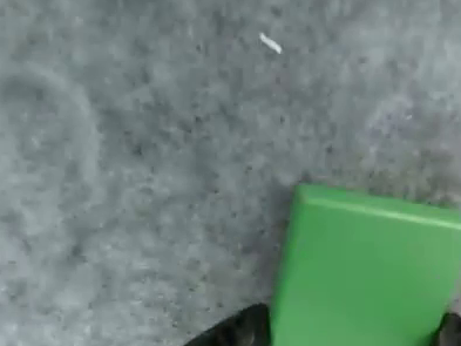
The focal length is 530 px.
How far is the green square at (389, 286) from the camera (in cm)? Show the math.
Physical span: about 3.5 cm
Endpoints: (282, 266), (451, 298)
Span in the image = sqrt((451 - 282)^2 + (298 - 266)^2) = 172 px
Distance from the camera = focal length * physical span / span in the image = 530 * 3.5 / 172 = 10.8 cm
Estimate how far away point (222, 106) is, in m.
0.10
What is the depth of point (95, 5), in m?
0.09
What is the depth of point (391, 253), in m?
0.10
